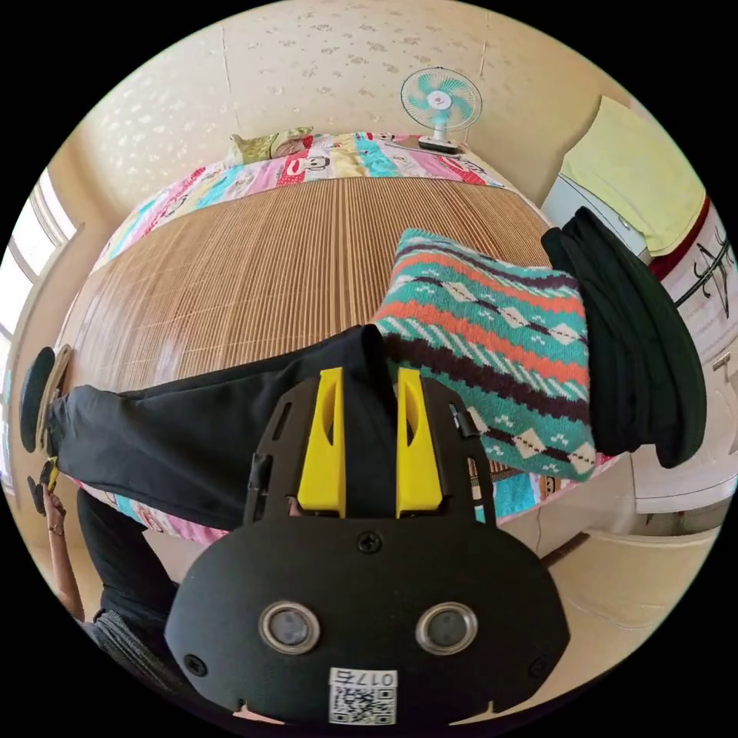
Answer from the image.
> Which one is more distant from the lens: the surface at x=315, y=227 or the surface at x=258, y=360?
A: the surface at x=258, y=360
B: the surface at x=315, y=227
B
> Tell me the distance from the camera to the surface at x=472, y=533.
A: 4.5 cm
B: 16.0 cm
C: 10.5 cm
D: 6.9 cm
A
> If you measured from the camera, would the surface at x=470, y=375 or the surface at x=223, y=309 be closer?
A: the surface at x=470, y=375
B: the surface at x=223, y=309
A
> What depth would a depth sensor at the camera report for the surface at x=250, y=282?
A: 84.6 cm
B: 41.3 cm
B
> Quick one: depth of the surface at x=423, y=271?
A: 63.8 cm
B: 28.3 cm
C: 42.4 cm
B
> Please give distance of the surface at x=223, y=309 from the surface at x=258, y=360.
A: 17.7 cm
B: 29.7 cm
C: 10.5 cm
A
